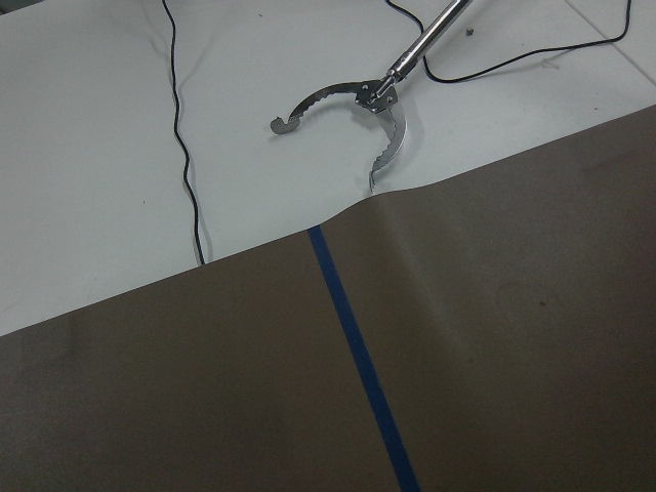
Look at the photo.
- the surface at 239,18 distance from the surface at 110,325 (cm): 52.0
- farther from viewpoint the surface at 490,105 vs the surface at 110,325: surface at 490,105
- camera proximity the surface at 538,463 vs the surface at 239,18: surface at 538,463
